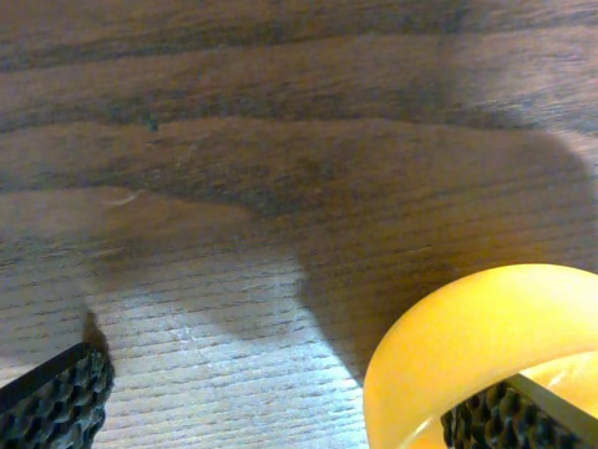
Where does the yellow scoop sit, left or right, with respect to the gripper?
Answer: right
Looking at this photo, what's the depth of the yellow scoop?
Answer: It's roughly 6.7 cm from the lens.
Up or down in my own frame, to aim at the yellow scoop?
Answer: Up, in its own frame.
